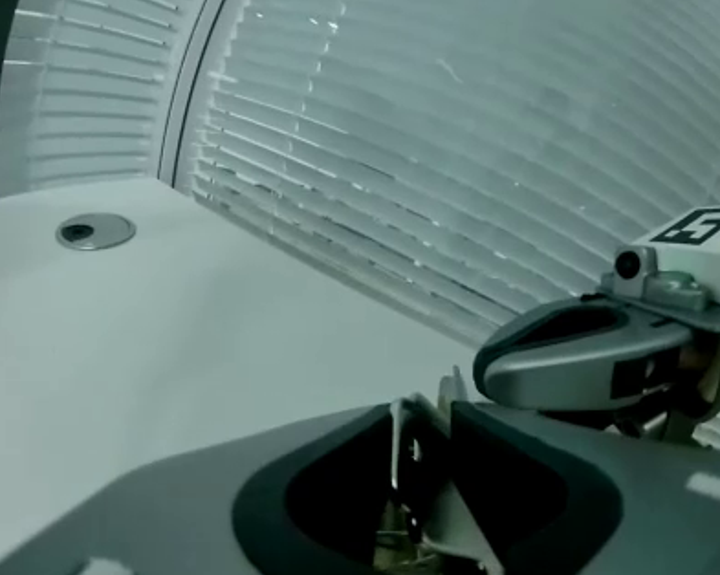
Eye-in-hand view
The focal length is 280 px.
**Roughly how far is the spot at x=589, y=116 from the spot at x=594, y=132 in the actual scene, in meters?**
0.016 m

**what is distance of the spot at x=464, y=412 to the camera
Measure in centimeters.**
8.3 cm

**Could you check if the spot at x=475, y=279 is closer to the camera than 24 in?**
Yes

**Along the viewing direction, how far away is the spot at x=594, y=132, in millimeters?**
162 mm

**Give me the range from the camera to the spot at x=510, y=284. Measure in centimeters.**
24.4 cm

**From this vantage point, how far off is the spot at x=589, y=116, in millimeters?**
160 mm

